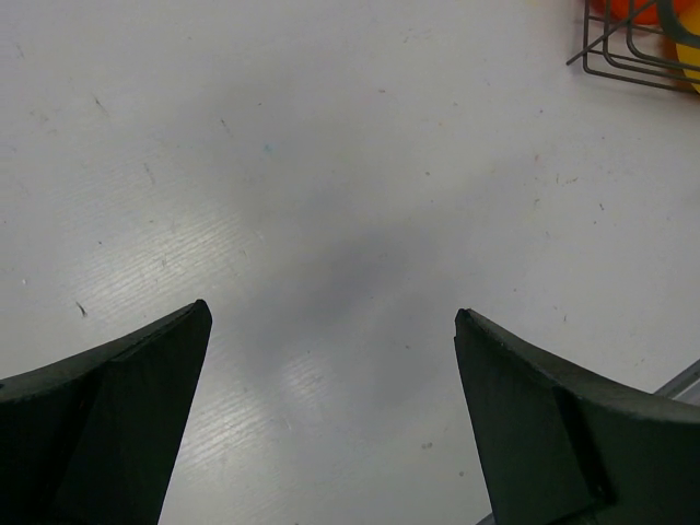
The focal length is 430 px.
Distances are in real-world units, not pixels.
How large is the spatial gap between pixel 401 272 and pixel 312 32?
0.664 ft

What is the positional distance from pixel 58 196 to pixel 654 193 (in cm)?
50.2

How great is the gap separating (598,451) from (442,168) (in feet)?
1.025

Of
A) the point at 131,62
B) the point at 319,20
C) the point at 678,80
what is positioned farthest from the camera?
the point at 678,80

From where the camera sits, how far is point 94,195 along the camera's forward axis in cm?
29.9

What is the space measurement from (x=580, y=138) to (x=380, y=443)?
0.319 m

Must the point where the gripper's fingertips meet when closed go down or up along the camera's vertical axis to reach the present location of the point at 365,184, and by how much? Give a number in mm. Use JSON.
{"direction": "up", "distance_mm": 82}

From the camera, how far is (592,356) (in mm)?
383

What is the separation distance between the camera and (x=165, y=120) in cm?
31.0

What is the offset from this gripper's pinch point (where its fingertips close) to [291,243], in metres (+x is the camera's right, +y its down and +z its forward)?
(-0.038, -0.034, 0.178)

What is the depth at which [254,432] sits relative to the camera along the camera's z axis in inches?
12.62

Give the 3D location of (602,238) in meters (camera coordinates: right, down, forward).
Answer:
(0.231, -0.024, 0.387)

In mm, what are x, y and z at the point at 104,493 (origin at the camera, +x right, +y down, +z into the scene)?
(-51, 48, 88)

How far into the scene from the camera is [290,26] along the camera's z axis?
1.082ft

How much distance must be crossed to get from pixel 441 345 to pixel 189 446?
208mm

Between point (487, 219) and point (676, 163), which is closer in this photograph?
point (487, 219)

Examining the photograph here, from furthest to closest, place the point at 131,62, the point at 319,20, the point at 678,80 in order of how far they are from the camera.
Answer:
the point at 678,80 → the point at 319,20 → the point at 131,62

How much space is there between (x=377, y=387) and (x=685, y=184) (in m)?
0.354

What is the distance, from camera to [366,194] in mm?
341

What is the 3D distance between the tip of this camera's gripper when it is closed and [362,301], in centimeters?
19.1

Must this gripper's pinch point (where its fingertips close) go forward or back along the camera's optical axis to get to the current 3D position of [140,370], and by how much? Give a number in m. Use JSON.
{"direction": "back", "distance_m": 0.048}

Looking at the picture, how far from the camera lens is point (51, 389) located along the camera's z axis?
7.5cm

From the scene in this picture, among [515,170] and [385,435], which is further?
[515,170]

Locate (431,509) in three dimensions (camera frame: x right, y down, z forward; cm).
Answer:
(6.8, 20.1, 35.0)

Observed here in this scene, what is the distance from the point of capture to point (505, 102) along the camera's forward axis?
0.367m

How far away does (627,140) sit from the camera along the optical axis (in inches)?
15.48
